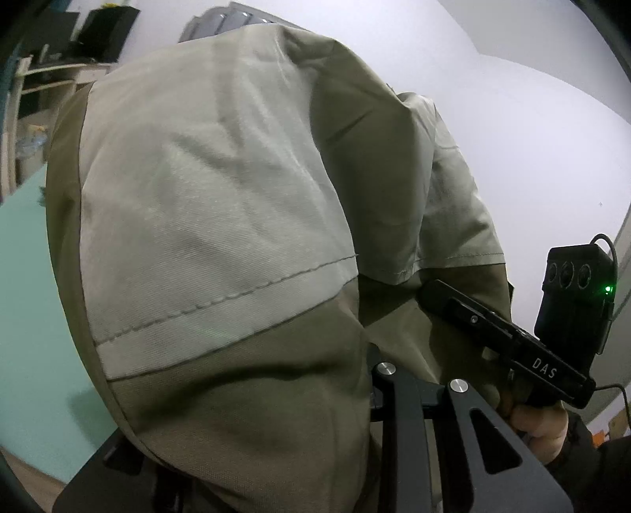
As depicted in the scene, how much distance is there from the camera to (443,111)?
205.6cm

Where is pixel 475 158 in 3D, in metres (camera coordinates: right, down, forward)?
(1.636, -0.993, 1.864)

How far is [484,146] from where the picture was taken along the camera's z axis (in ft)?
5.784

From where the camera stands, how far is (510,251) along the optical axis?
5.119 feet

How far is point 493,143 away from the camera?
5.454ft

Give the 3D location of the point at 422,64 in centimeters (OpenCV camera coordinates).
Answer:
(107.7, -186.3, 160.1)

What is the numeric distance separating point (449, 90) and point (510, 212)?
4.888 ft

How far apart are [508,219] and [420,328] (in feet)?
7.276

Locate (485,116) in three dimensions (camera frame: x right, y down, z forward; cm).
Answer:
(180.2, -147.1, 170.9)

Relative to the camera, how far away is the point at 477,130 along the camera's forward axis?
5.962 feet

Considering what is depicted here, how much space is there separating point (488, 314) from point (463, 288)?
2.9 cm

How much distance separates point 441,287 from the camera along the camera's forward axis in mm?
144

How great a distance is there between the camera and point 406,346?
0.426ft

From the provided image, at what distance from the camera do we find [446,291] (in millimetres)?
142

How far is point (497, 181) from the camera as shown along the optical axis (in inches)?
65.70
